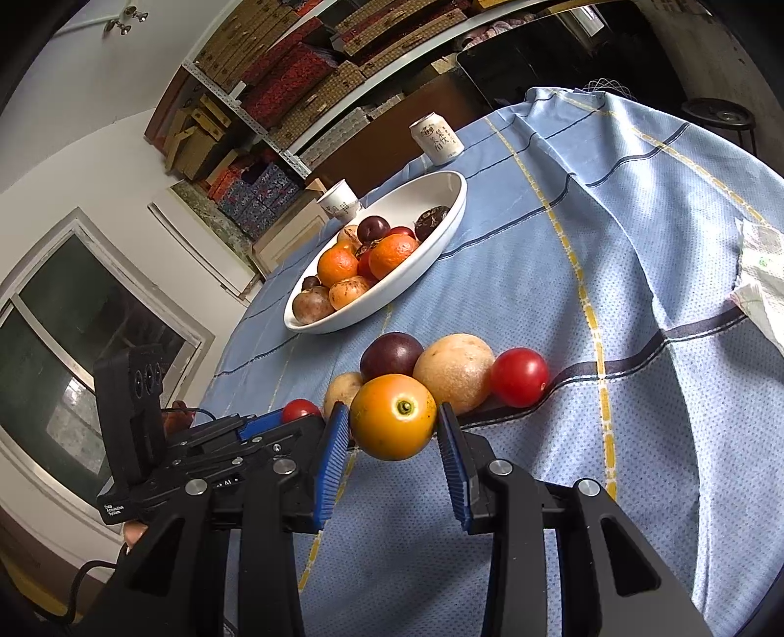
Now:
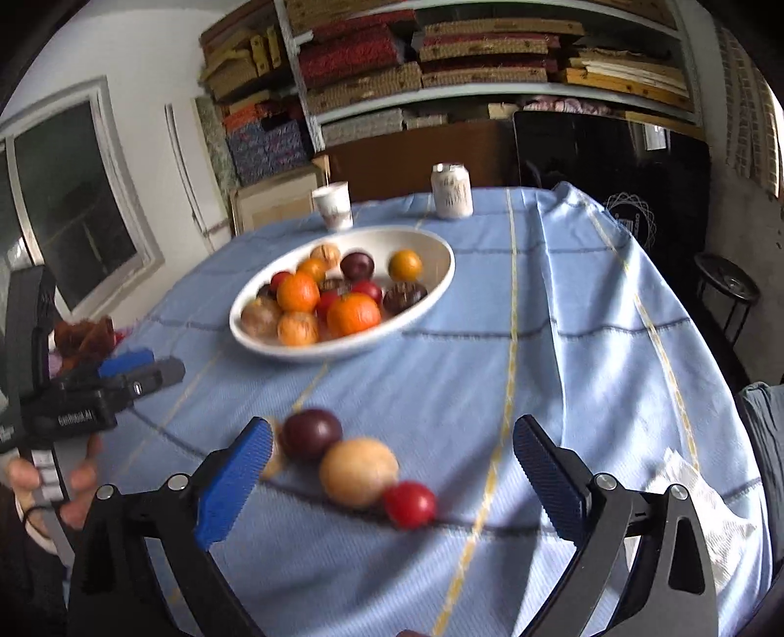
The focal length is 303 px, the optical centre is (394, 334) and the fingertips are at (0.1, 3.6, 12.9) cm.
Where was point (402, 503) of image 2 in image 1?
[509, 375]
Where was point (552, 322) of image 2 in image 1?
[572, 175]
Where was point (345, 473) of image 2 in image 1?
[439, 371]
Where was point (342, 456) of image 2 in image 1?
[429, 357]
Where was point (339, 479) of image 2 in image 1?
[435, 382]
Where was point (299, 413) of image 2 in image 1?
[371, 346]
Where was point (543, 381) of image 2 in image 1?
[591, 220]
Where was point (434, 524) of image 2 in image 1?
[555, 385]
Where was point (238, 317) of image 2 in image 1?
[292, 317]
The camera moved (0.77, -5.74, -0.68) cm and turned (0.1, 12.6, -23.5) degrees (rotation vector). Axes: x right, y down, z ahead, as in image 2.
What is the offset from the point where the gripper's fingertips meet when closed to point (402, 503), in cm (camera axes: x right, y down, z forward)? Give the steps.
Match in image 1: (509, 375)
Lens distortion: too large to triangulate
Depth by eye ≈ 13.8 cm
Right of the camera ≈ 0.4 cm
Down from the camera ≈ 8.7 cm
From the fingertips = (right, down, depth) - fingertips = (0.4, 8.7, 13.8) - (0.1, 3.6, 12.9) = (0.3, 5.1, 0.9) cm
Would closing now pinch that exact spot? no
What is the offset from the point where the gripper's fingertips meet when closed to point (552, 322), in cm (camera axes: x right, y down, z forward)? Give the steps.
Match in image 1: (572, 175)
Lens distortion: too large to triangulate
Depth by eye ≈ 22.3 cm
Right of the camera ≈ 12.9 cm
Down from the camera ≈ -0.9 cm
From the fingertips = (right, down, depth) - fingertips = (12.9, -0.9, 22.3) - (0.1, 3.6, 12.9) = (12.8, -4.5, 9.4) cm
Would closing now pinch that exact spot? no
